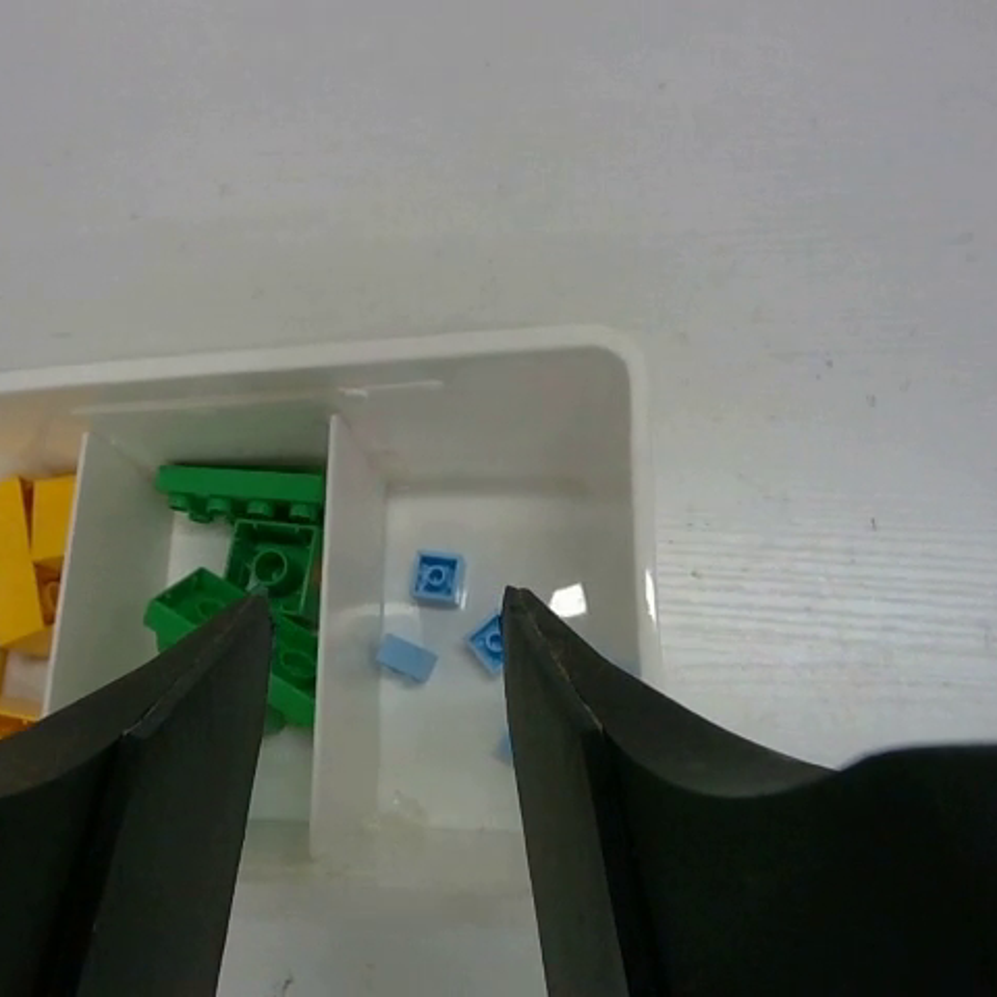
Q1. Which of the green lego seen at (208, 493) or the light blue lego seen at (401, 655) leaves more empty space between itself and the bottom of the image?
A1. the green lego

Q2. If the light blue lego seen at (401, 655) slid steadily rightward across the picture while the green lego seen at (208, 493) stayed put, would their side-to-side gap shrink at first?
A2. no

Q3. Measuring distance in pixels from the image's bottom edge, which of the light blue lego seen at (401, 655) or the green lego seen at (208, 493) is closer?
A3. the light blue lego

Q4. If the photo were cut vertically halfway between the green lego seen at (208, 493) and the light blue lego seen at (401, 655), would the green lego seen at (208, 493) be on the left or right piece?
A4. left

